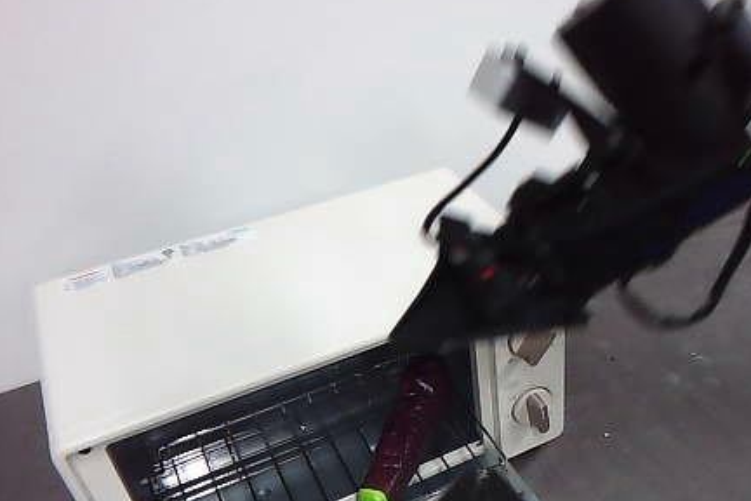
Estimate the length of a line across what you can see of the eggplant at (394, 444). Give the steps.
Physical span ≈ 3.4 cm
Edges: (379, 439), (421, 454)
Span in the image = √((421 − 379)² + (454 − 439)²) = 45 px
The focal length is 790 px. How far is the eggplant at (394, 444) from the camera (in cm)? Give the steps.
Distance from the camera = focal length × physical span / span in the image = 790 × 3.4 / 45 = 59.7 cm
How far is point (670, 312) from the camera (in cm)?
86.5
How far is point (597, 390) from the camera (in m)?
0.776
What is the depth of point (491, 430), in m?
0.648
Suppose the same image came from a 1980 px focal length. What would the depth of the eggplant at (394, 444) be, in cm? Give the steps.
Distance from the camera = focal length × physical span / span in the image = 1980 × 3.4 / 45 = 149.6 cm
